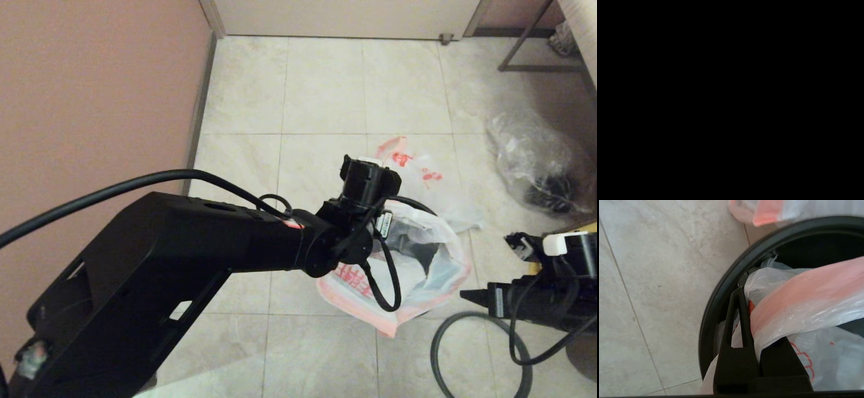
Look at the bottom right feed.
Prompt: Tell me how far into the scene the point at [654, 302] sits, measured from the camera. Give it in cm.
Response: About 42.1 cm.

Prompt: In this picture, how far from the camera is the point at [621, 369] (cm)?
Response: Approximately 43.7 cm.

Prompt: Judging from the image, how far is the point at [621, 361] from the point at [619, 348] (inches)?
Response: 1.2 in

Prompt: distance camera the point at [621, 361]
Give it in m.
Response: The camera is 0.435 m from the point at [621, 361].

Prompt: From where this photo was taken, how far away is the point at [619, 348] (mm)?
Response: About 430 mm from the camera.

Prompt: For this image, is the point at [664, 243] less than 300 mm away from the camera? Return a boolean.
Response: False

